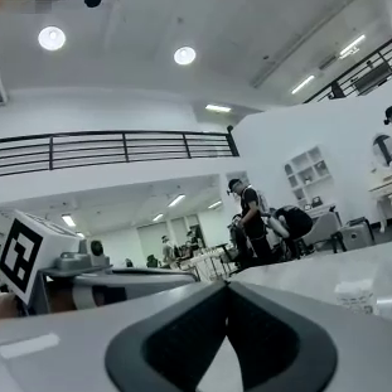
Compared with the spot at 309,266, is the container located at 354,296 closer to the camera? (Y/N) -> Y
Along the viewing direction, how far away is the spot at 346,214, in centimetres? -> 276.6 cm
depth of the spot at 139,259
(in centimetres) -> 673.2 cm
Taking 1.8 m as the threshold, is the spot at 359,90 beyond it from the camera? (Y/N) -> Y
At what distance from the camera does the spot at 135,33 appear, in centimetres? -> 377.1 cm
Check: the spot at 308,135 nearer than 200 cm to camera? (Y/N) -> N
